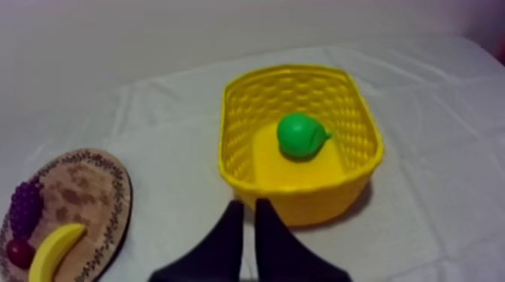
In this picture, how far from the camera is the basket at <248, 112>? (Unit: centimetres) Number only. 44
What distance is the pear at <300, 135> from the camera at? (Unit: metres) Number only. 0.40
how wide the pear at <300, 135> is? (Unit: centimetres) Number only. 7
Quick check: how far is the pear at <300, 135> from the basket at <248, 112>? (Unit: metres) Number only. 0.09
